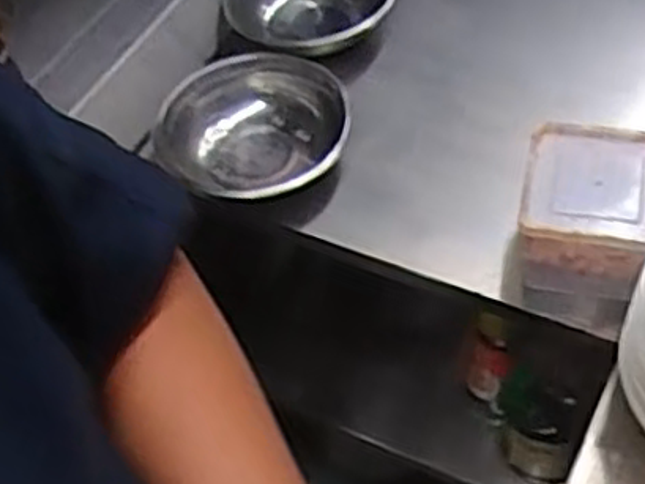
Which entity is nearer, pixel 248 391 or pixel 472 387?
pixel 248 391

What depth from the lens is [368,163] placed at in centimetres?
89.8

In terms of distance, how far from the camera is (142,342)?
40.6 cm

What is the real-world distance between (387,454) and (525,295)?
45.2cm

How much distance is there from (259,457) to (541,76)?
0.68m

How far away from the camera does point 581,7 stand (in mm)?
1008

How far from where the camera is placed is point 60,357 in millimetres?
298

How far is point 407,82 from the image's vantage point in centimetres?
98.5

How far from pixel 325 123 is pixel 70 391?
64.7 cm

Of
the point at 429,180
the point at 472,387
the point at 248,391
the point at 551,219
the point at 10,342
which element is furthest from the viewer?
the point at 472,387

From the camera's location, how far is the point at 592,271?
76.0cm

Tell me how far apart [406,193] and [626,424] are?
0.28 m

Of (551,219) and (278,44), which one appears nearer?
(551,219)

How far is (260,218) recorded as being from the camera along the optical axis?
0.89m

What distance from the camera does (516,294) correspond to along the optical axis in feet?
2.66

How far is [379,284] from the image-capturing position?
1251 mm

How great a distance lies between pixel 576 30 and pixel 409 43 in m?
0.18

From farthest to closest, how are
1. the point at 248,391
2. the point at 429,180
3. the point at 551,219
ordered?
the point at 429,180, the point at 551,219, the point at 248,391

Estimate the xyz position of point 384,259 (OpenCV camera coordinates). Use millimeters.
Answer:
(54, 15, 848)

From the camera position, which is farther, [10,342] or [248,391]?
[248,391]

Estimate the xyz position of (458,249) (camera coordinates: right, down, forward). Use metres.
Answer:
(0.120, 0.007, 0.844)

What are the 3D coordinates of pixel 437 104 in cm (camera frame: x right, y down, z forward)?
(11.5, -13.7, 95.5)

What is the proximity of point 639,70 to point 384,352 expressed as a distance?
498mm
